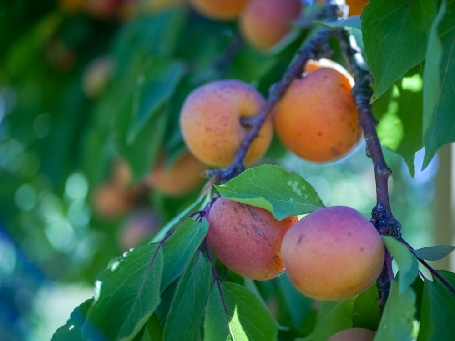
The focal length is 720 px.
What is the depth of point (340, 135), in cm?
41.7
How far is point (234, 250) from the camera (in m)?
0.361
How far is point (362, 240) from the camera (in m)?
0.321
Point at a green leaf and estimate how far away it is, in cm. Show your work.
Position in the image: (272, 190)
Endpoints: (215, 186), (321, 201)
Apparent span = sqrt((321 - 215)^2 + (201 - 186)^2) = 107 px
True span: about 5.3 cm
Distance from the camera = focal length * true span / apparent span = 720 * 5.3 / 107 = 35.7 cm
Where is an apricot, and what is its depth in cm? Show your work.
Position in the image: (333, 253)
Endpoints: (283, 259), (384, 249)
Apparent span = sqrt((384 - 283)^2 + (259 - 249)^2) = 101 px
True span: about 4.6 cm
Distance from the camera = focal length * true span / apparent span = 720 * 4.6 / 101 = 32.8 cm
